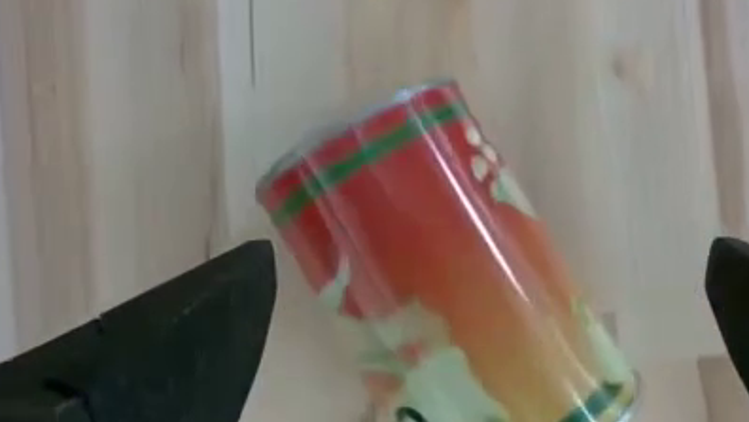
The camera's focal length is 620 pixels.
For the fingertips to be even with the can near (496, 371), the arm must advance 3 cm.
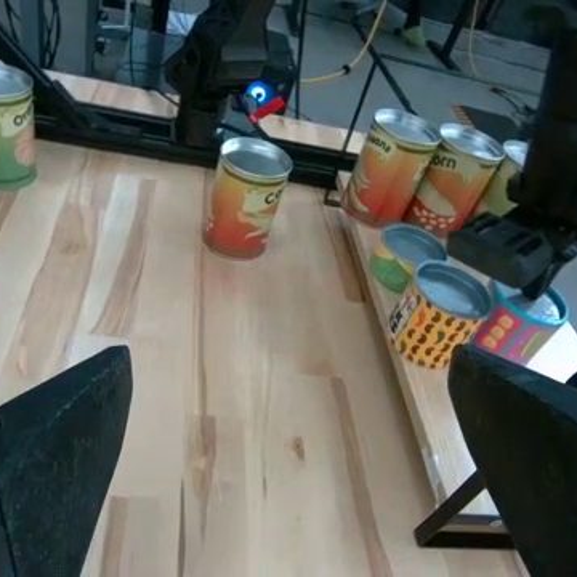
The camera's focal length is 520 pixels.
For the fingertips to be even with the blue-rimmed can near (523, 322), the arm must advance 26 cm.
